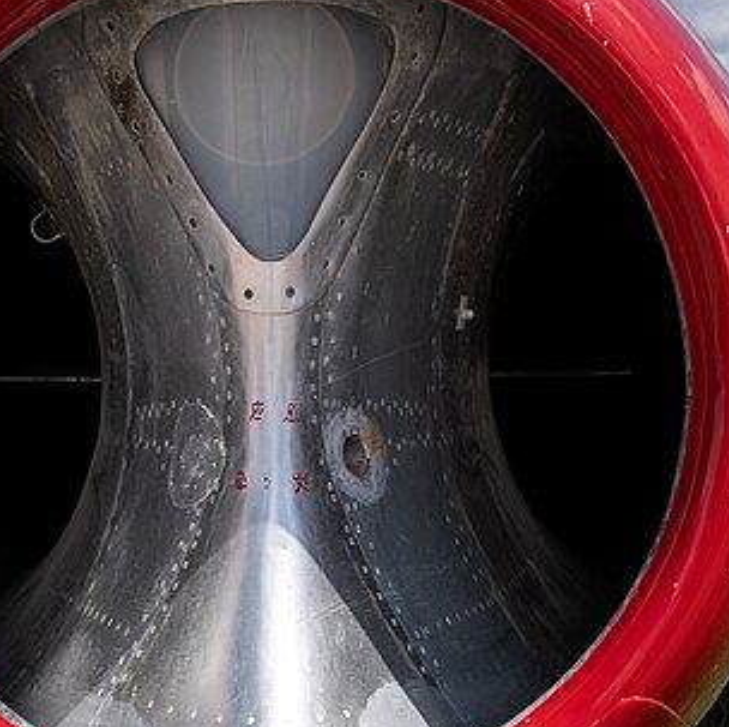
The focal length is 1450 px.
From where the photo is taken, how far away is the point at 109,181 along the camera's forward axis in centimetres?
232

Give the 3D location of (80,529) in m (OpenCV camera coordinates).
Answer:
(-0.49, 0.28, 2.45)

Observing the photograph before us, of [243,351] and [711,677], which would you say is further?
[243,351]

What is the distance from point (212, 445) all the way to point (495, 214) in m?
0.62

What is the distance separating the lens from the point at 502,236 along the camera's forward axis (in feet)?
8.31

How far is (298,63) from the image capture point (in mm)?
2204

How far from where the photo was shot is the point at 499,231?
2.51m

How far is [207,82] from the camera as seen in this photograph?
2226mm

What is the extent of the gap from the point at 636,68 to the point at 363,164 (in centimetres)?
73

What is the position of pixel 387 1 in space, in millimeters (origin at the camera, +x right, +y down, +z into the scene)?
(33, -535, 2153)

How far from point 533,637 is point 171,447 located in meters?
0.66

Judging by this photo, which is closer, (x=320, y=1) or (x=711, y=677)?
(x=711, y=677)

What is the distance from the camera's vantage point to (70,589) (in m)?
2.35

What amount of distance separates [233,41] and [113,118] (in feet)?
0.77

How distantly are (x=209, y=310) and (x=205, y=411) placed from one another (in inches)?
6.5

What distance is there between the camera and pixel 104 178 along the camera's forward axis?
91.3 inches

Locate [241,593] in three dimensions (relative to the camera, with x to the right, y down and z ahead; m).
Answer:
(-0.19, 0.36, 2.23)

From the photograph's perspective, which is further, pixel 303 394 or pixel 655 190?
pixel 303 394

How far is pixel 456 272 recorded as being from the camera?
8.16 feet

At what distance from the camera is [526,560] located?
8.01 ft

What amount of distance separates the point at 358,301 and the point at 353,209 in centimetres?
15
